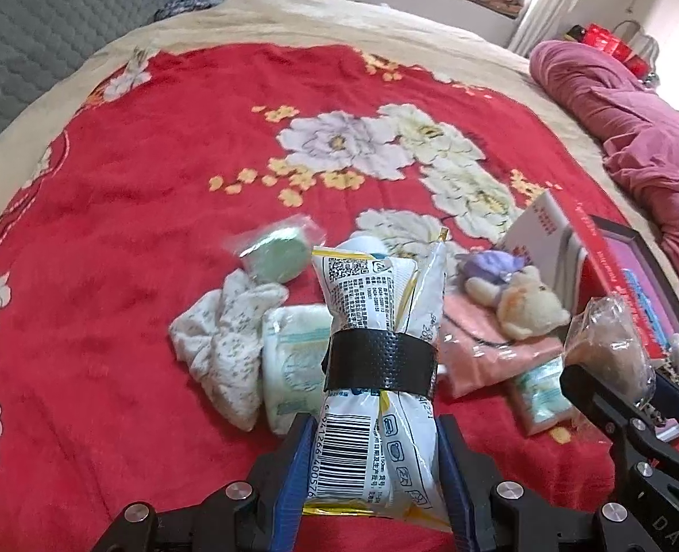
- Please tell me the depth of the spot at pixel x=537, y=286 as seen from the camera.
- Roughly 23.1 centimetres.
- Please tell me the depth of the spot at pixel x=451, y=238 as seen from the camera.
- Roughly 32.2 centimetres.
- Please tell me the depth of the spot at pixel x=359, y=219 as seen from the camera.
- Roughly 31.7 centimetres.
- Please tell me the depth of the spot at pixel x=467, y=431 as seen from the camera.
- Roughly 20.4 centimetres.
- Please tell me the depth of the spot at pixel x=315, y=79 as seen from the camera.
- Roughly 51.6 centimetres.
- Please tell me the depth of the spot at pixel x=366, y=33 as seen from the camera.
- Roughly 87.8 centimetres.
